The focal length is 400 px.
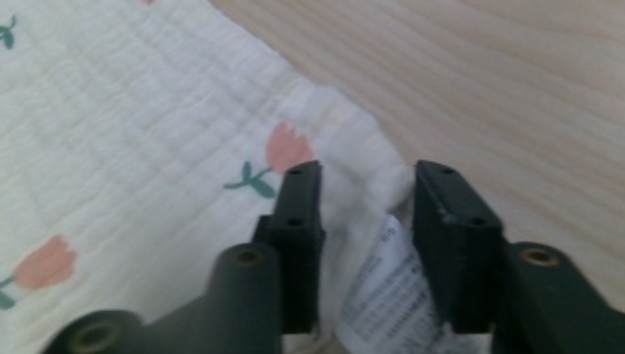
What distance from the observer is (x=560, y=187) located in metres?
0.108

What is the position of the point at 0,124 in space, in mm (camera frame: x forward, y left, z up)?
(144, 110, 19)

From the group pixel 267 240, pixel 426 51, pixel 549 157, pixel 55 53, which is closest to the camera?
pixel 267 240

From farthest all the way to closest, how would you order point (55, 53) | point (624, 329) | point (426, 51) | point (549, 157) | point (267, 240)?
point (55, 53)
point (426, 51)
point (549, 157)
point (267, 240)
point (624, 329)

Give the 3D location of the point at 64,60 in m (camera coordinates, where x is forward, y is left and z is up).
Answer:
(0.153, 0.094, 0.044)

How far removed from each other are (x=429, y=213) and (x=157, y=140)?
3.67 inches

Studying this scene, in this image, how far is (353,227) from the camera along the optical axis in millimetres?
94

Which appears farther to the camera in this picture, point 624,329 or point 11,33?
point 11,33

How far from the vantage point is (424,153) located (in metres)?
0.118

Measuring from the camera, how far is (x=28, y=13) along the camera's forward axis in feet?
0.548

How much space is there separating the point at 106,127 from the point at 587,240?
152 mm

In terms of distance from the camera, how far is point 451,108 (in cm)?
12.3

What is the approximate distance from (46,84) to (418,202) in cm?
14.2

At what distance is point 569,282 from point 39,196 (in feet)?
0.477

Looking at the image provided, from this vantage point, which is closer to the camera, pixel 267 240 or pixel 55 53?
pixel 267 240

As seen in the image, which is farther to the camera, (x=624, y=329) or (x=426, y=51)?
(x=426, y=51)

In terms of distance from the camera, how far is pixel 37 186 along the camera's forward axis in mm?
131

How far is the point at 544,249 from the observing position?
0.223ft

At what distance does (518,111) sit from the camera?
12.0 centimetres

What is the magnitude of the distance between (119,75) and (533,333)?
0.490ft

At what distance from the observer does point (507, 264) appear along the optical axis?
0.066m

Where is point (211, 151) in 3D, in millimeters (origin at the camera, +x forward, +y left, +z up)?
(128, 32, 8)
